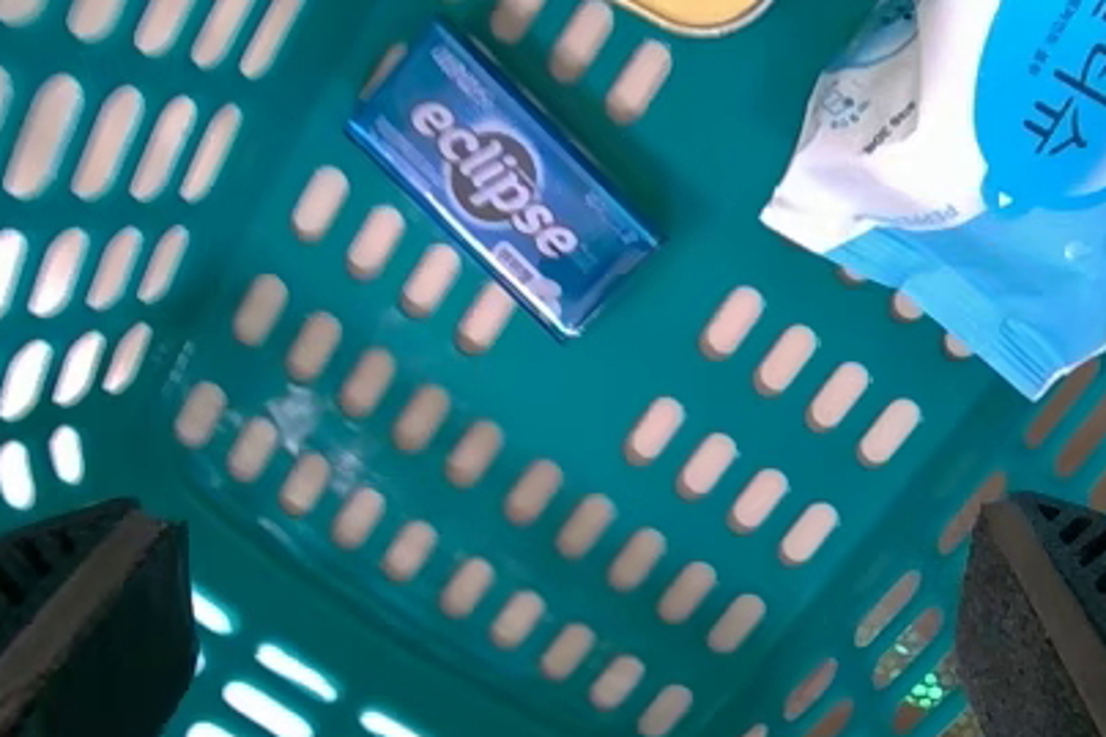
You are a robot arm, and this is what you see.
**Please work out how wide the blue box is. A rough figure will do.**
Roughly 4 centimeters

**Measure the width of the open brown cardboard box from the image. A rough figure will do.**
Not in frame

